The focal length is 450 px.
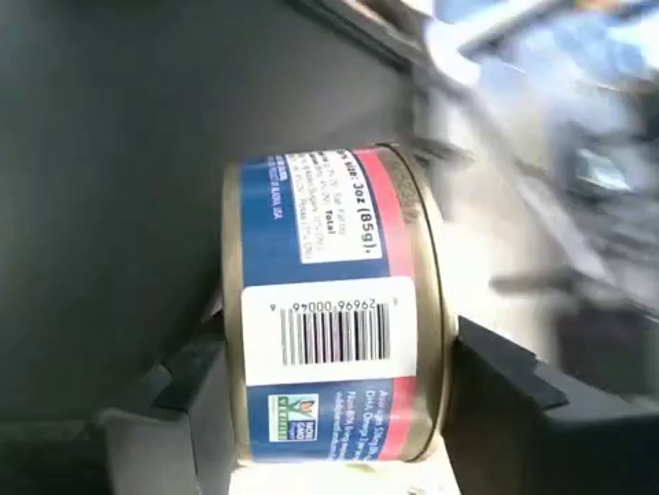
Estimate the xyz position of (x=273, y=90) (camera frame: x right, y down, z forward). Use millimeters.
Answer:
(-51, -142, 401)

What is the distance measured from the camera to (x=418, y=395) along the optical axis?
0.087 metres

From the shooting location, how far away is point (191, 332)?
0.314m

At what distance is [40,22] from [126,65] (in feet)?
0.190

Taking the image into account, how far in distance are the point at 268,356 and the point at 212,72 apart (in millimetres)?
335

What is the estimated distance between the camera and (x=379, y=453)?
9.4 centimetres

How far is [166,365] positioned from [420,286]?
0.156 ft

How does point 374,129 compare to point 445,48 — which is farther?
point 445,48

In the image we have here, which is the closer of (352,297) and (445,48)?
(352,297)

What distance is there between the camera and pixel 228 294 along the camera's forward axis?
84 millimetres

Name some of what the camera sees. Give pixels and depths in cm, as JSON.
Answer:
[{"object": "blue-and-red labelled seafood tin", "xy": [330, 316], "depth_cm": 8.3}]

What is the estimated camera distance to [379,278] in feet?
0.278

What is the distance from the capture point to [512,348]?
0.272 feet

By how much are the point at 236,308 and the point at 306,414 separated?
2.4 cm

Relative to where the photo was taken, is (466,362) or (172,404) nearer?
(172,404)

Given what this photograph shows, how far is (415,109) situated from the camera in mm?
530

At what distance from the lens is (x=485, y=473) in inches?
2.98

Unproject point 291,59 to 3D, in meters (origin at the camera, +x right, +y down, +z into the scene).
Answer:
(-0.037, -0.178, 0.422)
